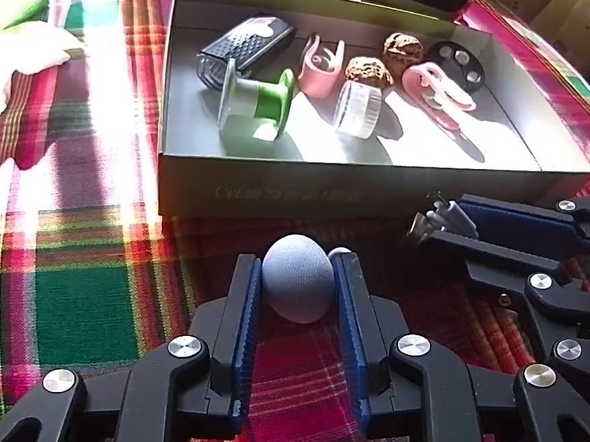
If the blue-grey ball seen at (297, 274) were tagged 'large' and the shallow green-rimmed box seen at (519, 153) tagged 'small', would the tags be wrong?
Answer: yes
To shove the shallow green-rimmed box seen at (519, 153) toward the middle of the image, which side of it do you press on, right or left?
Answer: right
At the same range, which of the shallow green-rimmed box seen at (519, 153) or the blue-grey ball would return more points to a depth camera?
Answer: the shallow green-rimmed box
